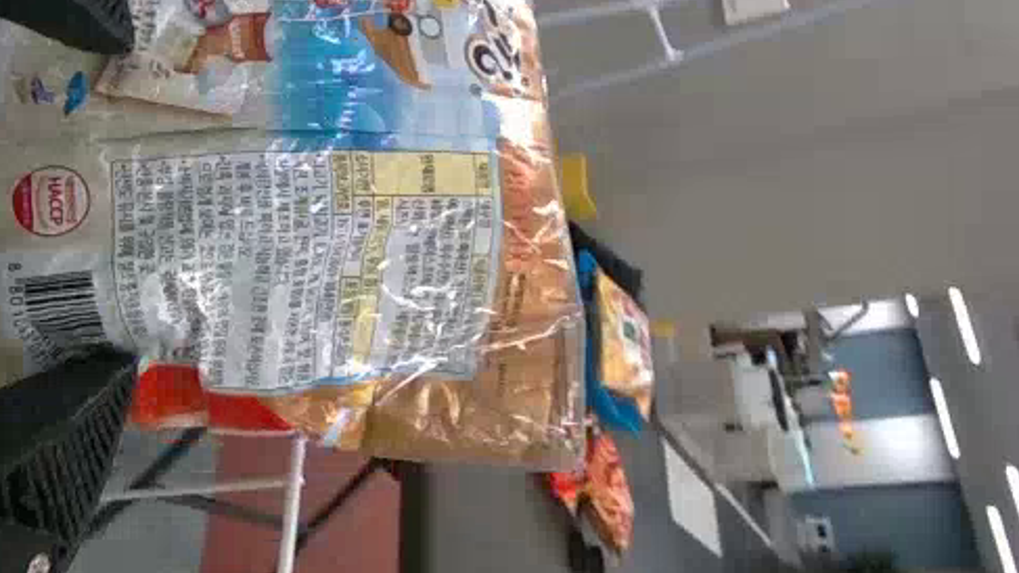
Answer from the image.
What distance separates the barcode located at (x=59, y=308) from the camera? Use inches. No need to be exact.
6
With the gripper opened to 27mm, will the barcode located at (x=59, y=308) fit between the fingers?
Yep
